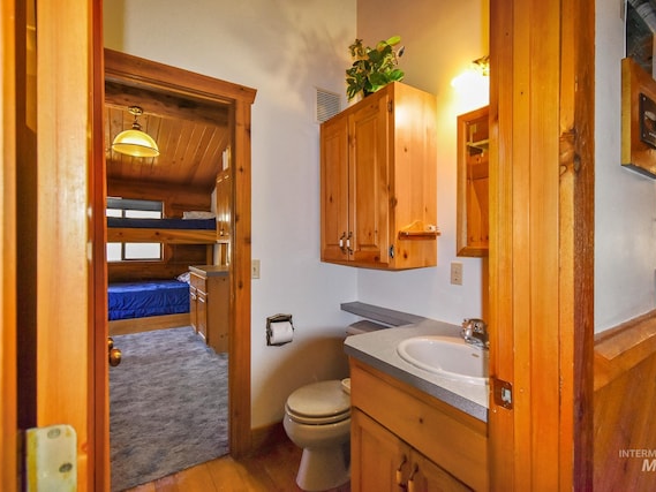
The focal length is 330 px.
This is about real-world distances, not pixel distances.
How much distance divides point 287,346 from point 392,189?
1.22 meters

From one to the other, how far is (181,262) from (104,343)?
20.3ft

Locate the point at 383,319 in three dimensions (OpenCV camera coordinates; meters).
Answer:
(0.35, 0.47, 2.06)

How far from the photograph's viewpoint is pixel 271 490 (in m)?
1.69

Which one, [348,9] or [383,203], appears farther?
[348,9]

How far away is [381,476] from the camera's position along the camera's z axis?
3.83ft

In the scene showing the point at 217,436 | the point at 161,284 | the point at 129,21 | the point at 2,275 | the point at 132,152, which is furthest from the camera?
the point at 161,284

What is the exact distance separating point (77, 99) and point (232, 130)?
5.66 ft

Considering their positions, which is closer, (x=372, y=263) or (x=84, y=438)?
(x=84, y=438)

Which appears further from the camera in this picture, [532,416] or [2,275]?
[532,416]

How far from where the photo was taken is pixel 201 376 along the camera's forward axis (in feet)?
10.3

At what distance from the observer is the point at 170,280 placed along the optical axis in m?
5.77

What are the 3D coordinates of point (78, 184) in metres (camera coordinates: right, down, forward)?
(-0.27, -0.07, 0.37)

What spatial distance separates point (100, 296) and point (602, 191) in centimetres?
101

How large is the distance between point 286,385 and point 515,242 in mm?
1835

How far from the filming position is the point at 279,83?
6.95 feet

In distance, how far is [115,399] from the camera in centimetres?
266

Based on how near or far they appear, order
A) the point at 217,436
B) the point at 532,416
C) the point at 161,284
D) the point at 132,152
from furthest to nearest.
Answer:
1. the point at 161,284
2. the point at 132,152
3. the point at 217,436
4. the point at 532,416

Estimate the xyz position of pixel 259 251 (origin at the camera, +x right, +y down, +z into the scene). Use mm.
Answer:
(-422, 37, 2054)

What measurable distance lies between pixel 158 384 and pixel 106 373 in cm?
297

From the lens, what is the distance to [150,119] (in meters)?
4.00

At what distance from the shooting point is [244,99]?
1979mm

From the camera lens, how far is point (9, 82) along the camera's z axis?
32cm
